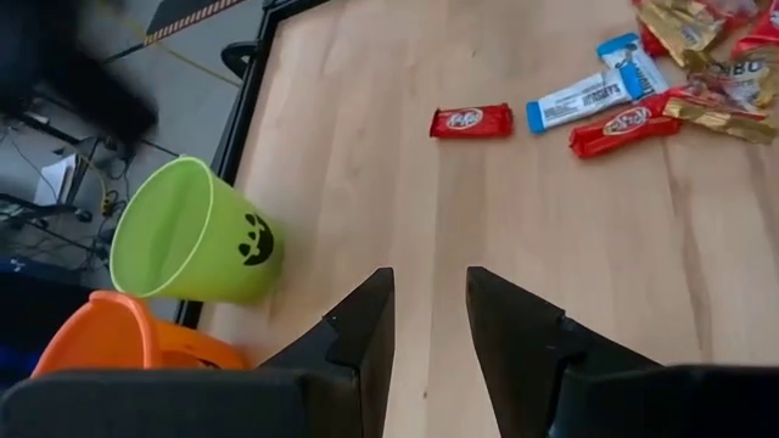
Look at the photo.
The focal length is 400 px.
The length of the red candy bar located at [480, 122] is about 8 cm.
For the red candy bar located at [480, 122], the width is 3 cm.
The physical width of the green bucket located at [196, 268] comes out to 17 cm.
